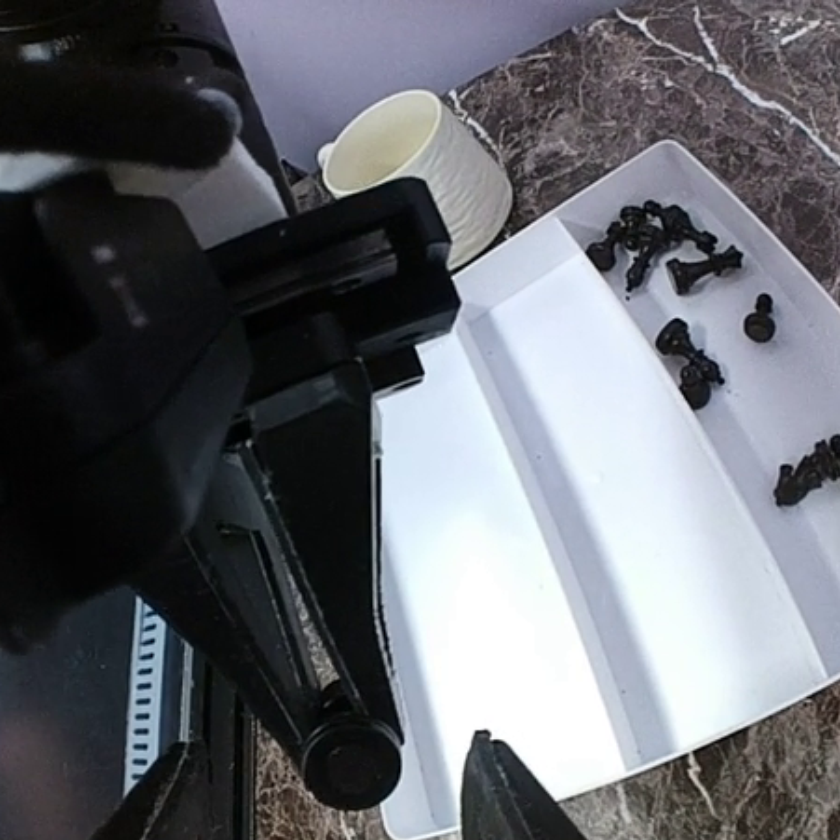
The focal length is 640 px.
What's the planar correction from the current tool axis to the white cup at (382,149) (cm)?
3.0 cm to the right / 9.7 cm up
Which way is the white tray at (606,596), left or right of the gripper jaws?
right
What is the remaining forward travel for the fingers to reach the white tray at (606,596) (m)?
0.142 m
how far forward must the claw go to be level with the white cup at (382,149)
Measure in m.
0.377 m
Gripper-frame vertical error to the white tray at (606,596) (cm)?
8.2 cm down
